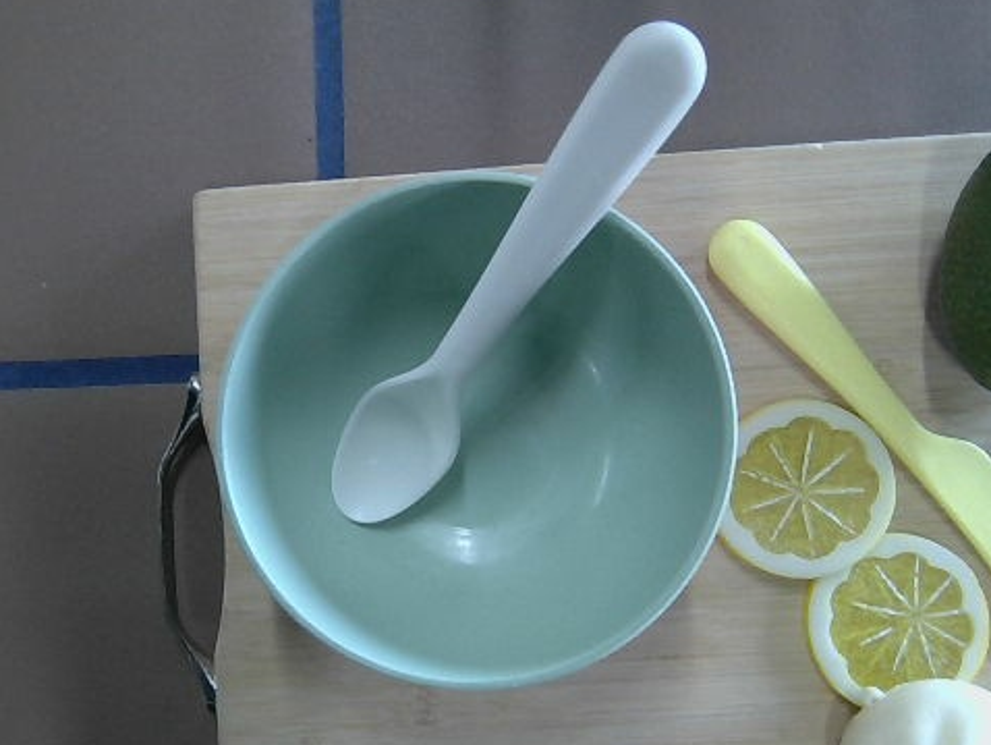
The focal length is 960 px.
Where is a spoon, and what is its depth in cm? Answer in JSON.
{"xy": [399, 449], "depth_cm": 29.1}
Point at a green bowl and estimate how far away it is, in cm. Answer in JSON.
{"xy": [569, 523], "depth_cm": 28.8}
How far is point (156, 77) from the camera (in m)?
0.347
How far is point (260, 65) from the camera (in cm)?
34.5
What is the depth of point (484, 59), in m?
0.340
